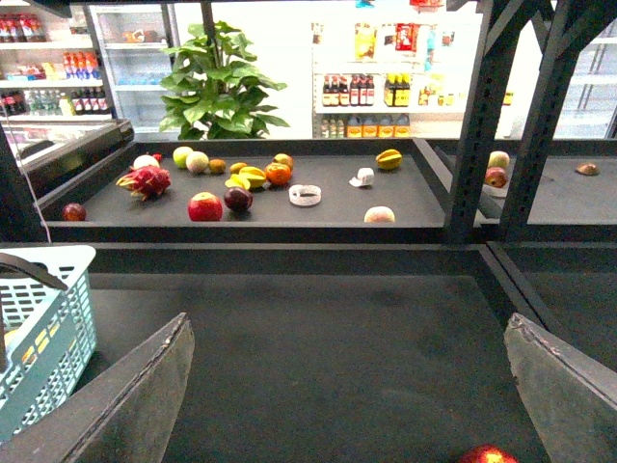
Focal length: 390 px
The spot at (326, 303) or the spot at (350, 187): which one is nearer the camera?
The spot at (326, 303).
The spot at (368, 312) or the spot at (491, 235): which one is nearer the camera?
The spot at (368, 312).
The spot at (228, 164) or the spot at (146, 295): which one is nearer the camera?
The spot at (146, 295).
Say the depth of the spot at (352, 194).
~122.8 cm.
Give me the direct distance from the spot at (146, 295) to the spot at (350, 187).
~72.6 cm.
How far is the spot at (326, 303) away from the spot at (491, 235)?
~44.7 cm.
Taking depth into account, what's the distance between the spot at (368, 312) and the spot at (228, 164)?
~99.0 cm.
